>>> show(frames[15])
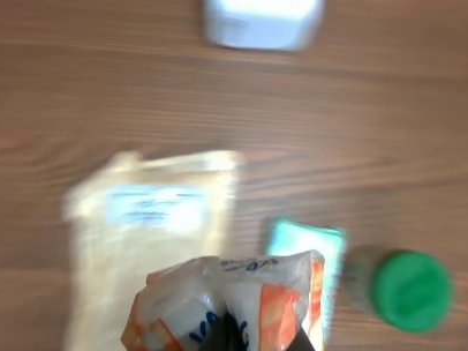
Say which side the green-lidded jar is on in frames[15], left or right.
Right

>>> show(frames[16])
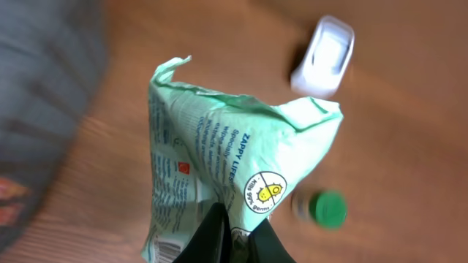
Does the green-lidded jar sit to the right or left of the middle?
Right

